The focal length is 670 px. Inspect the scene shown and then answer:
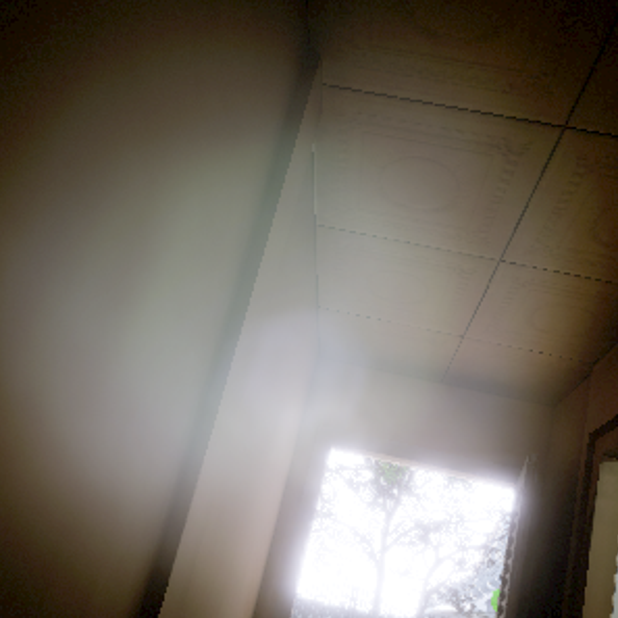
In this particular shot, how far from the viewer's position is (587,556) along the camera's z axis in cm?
361

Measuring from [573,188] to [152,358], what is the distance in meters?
2.14

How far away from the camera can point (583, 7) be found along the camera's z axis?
2234 millimetres

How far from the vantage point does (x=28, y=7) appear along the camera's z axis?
0.90 meters

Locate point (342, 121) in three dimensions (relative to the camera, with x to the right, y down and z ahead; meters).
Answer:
(0.14, -0.77, 2.95)

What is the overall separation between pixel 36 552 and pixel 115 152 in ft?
2.32

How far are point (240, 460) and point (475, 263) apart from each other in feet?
5.55

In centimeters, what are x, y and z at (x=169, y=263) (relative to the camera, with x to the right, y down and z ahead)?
(-32, -10, 156)

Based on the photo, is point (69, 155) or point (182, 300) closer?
point (69, 155)

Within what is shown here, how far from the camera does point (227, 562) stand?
304 cm

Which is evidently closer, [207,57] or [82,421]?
[82,421]

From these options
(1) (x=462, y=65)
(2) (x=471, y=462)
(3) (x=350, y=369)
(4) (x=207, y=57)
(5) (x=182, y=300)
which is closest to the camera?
(4) (x=207, y=57)

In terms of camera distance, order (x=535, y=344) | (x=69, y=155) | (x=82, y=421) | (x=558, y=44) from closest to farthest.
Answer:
(x=69, y=155) < (x=82, y=421) < (x=558, y=44) < (x=535, y=344)

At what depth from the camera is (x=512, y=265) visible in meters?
3.58

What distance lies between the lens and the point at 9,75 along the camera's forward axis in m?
0.88

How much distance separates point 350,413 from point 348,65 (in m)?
3.05

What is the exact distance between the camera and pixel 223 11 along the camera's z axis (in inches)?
64.4

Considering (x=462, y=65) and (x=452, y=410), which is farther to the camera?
(x=452, y=410)

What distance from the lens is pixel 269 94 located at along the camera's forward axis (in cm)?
220

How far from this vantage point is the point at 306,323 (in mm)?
4209

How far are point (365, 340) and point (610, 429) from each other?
179 cm

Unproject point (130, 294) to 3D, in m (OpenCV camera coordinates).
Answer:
(-0.36, -0.02, 1.36)

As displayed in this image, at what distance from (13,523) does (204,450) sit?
3.25 feet
